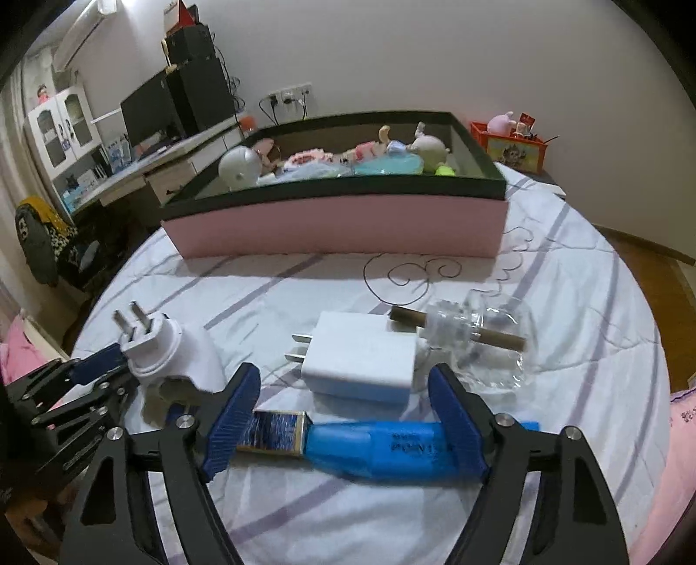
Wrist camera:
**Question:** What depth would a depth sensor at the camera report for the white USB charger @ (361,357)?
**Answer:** approx. 11.4 cm

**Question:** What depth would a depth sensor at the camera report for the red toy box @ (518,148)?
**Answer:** approx. 80.1 cm

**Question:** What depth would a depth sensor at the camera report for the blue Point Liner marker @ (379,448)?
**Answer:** approx. 9.2 cm

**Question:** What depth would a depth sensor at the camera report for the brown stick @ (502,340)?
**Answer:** approx. 11.2 cm

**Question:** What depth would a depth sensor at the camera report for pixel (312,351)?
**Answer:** approx. 12.0 cm

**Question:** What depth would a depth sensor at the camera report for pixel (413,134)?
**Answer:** approx. 29.6 cm

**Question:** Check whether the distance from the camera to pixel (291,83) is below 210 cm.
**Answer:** yes

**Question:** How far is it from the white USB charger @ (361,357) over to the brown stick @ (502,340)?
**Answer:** approx. 6.9 cm

